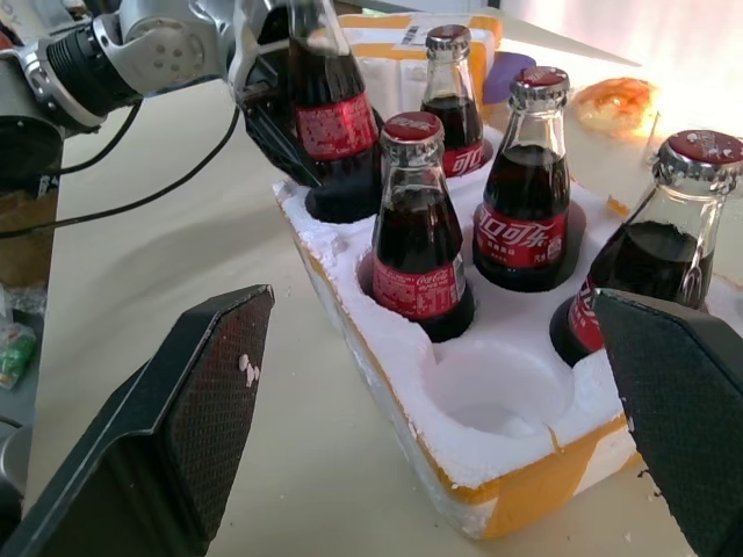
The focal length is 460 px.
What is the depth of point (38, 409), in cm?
35.0
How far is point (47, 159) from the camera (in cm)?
34.2
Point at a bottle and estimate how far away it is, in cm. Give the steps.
Position in the image: (422, 284)
Edges: (374, 236), (457, 221)
Span in the image = √((457 - 374)² + (236 - 221)²) = 84 px
Actual span ≈ 4.4 cm
Depth = focal length × actual span / span in the image = 460 × 4.4 / 84 = 24.1 cm
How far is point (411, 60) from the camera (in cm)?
48.1
